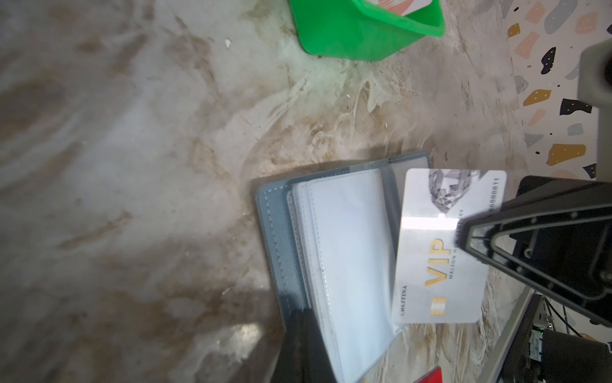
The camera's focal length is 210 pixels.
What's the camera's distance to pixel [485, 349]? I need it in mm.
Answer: approximately 221 millimetres
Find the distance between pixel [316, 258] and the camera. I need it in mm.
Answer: approximately 92 millimetres
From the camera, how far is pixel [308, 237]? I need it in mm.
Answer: approximately 91 millimetres
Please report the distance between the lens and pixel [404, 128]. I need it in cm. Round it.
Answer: approximately 17 centimetres
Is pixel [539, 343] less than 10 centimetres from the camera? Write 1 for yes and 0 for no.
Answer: 0
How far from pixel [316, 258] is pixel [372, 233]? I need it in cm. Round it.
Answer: approximately 4 centimetres
